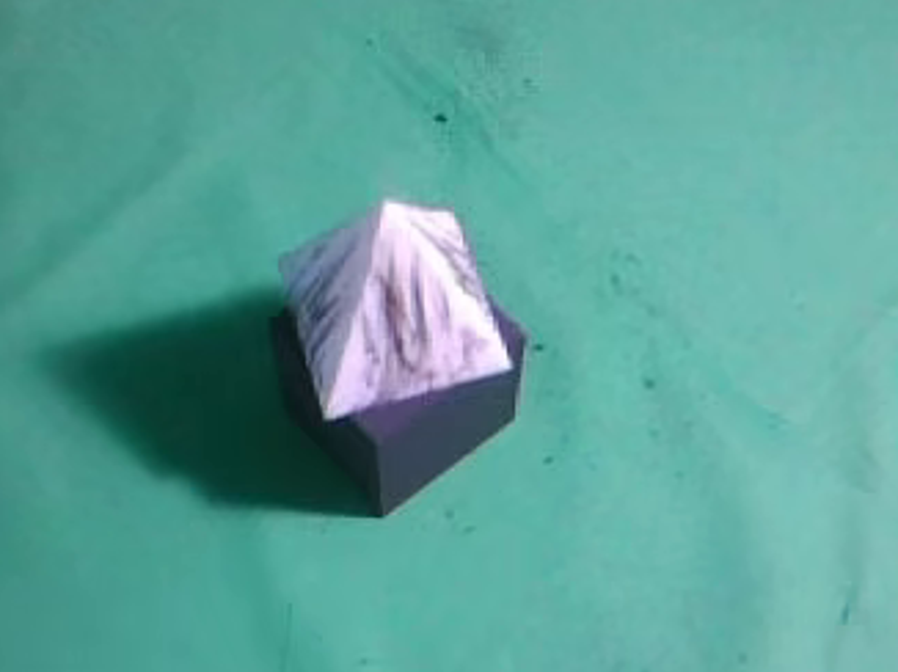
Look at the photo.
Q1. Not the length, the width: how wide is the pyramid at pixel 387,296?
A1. 5.9 cm

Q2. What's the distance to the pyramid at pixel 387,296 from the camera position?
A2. 41.1 cm

